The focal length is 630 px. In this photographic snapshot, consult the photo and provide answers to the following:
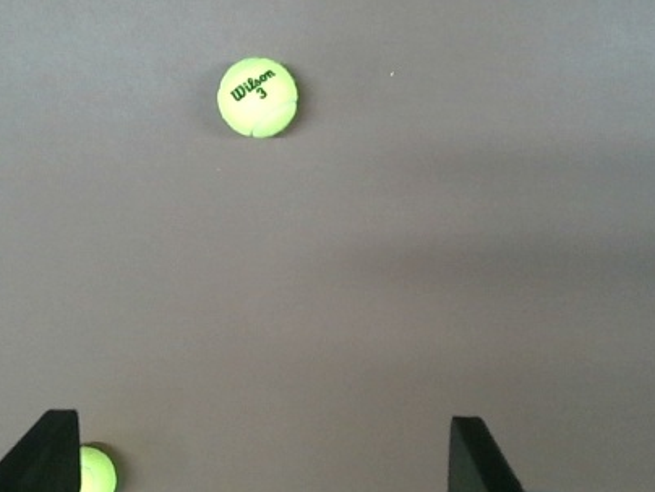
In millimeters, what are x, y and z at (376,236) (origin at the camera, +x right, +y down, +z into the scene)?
(47, -10, 611)

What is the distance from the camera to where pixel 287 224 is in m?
0.607

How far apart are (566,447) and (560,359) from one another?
9.8cm

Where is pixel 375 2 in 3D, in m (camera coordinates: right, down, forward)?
(0.043, -0.220, 0.559)

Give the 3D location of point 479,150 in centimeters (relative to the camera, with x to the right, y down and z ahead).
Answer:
(14.2, -9.0, 59.2)

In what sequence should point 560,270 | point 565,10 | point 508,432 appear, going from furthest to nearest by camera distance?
point 508,432
point 560,270
point 565,10

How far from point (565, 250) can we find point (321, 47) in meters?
0.303

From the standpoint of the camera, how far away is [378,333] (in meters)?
0.634

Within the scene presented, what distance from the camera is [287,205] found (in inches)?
23.70

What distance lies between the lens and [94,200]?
59.8cm

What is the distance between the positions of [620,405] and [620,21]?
0.377 metres

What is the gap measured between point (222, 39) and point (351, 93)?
0.128 meters

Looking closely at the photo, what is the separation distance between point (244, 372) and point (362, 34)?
0.349 meters

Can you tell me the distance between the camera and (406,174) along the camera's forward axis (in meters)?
0.597

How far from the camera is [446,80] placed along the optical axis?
22.69 inches

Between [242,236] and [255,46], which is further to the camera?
[242,236]

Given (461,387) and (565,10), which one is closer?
(565,10)

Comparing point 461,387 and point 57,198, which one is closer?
point 57,198

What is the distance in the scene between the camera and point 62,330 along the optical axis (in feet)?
2.063

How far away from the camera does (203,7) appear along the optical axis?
557 mm

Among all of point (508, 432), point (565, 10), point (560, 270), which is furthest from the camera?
point (508, 432)

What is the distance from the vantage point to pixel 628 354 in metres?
0.644

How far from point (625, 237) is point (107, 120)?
19.97 inches
